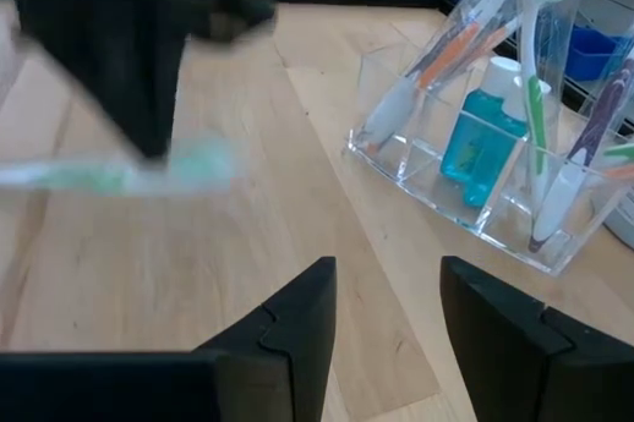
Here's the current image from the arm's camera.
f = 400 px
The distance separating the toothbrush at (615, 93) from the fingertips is eighteen centimetres.
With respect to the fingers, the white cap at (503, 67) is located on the right.
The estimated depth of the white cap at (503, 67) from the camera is twenty-five centimetres.
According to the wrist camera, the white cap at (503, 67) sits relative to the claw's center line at five centimetres up.
